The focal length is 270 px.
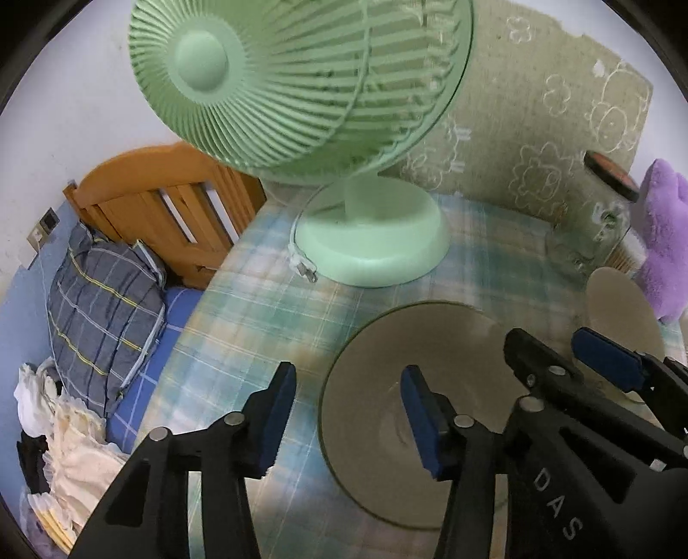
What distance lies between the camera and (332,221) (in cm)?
26.9

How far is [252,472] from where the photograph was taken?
0.203 feet

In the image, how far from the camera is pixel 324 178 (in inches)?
6.00

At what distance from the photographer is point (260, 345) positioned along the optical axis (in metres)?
0.221

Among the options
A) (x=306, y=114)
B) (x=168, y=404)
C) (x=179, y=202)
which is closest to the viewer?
(x=306, y=114)

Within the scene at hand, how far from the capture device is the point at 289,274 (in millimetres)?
263

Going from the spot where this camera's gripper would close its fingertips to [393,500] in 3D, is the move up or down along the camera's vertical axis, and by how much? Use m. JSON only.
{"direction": "down", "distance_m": 0.062}

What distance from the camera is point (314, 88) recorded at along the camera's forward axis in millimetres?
78

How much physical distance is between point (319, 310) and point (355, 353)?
0.100 m

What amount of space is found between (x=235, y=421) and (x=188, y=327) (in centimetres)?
20.8

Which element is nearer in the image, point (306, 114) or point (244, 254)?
point (306, 114)

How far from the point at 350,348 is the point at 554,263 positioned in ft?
0.847

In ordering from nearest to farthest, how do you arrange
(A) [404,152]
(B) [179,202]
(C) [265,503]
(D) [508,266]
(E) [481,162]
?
1. (A) [404,152]
2. (C) [265,503]
3. (D) [508,266]
4. (E) [481,162]
5. (B) [179,202]

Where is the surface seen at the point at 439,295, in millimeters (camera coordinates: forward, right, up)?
(233, 86, 4)

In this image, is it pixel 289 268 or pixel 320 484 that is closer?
pixel 320 484

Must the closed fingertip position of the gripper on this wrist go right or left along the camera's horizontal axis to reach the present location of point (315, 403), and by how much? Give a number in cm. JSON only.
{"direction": "left", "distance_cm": 2.4}

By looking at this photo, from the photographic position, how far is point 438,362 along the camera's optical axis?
0.156 meters

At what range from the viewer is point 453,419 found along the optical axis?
7.5 cm

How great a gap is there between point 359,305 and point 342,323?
23mm

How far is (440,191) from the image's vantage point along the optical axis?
32.5 cm

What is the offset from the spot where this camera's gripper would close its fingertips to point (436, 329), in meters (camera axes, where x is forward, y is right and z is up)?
(0.020, 0.054, 0.017)

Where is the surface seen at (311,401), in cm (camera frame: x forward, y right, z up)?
(19.1, -2.7, -7.8)

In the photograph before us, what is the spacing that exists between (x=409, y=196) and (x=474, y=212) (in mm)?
89

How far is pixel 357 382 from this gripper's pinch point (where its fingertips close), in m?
0.016

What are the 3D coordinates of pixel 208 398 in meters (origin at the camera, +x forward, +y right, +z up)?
(0.196, -0.120, -0.085)

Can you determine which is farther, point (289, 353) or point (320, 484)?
point (289, 353)

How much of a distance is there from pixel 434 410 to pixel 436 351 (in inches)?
3.02
